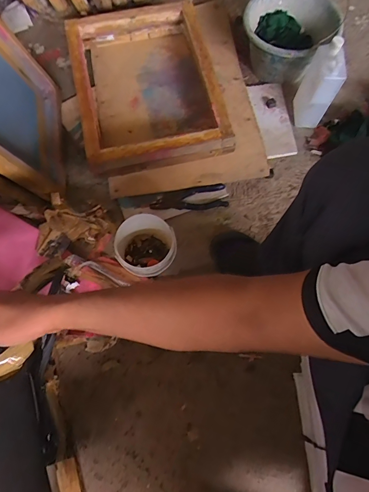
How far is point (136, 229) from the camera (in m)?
0.72
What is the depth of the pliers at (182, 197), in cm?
87.1
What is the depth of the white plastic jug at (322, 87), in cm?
83.1
